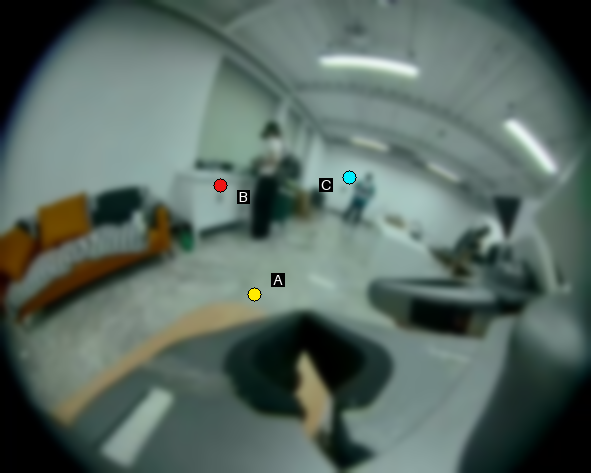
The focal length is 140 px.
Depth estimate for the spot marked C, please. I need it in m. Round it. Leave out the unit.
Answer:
4.5
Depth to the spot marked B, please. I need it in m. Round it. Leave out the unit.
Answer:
1.4
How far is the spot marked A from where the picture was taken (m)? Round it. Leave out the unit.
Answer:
1.0
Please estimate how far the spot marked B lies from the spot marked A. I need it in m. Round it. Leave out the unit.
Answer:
1.3
